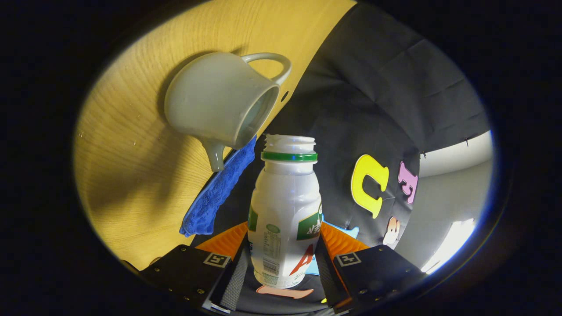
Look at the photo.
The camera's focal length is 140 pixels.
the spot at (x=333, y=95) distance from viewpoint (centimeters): 59.1
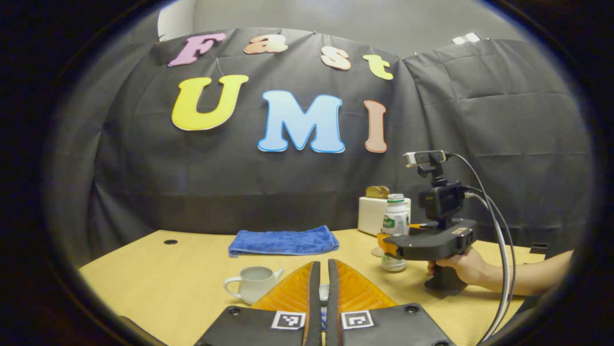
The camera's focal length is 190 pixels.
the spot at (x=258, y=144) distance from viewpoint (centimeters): 73.2
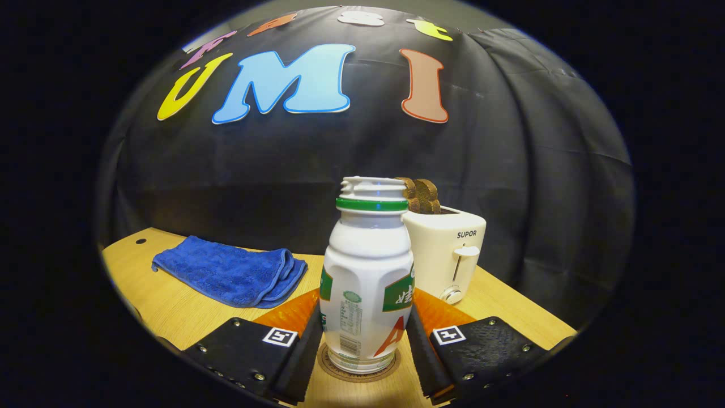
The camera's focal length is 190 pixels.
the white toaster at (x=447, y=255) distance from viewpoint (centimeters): 18.6
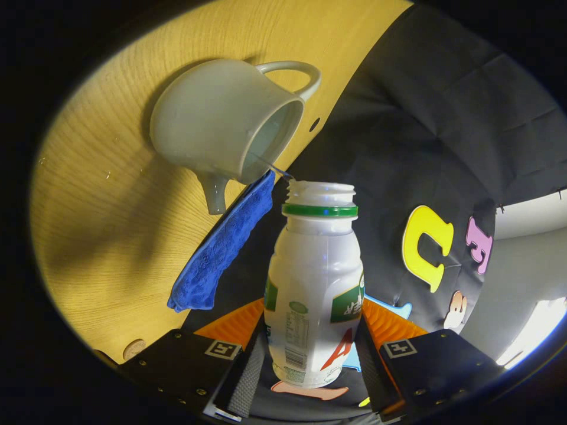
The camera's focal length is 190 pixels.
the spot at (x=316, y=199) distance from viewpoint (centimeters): 8.2
